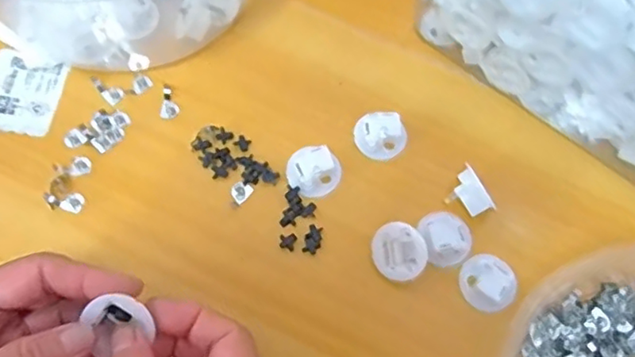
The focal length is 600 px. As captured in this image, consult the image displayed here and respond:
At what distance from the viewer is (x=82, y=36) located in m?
0.391

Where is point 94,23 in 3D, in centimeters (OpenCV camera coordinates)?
(-14.6, -10.1, 39.4)

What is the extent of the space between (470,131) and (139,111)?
0.214 m

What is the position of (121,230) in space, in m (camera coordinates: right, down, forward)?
(-0.116, 0.031, 0.356)

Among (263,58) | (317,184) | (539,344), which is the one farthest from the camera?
(263,58)

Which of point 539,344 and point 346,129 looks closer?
point 539,344

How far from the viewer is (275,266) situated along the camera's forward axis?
1.147ft

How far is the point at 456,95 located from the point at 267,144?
5.08 inches

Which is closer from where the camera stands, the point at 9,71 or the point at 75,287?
the point at 75,287

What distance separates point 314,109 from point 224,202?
8.5 centimetres

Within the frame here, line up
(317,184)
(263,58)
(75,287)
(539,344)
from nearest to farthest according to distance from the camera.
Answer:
(75,287), (539,344), (317,184), (263,58)

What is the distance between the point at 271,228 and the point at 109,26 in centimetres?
17.5

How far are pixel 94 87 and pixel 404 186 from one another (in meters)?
0.206

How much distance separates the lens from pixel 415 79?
405mm

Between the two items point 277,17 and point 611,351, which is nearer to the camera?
point 611,351

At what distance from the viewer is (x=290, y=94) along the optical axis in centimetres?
39.7

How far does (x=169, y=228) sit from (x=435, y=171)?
0.546ft

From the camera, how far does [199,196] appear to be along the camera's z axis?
1.200 ft

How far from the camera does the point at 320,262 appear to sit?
13.86 inches

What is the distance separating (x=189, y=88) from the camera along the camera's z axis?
0.395 meters

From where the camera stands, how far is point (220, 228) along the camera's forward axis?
357 millimetres

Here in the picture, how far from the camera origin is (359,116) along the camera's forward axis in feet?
1.290

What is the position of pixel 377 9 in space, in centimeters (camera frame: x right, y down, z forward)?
(4.2, -11.9, 42.8)
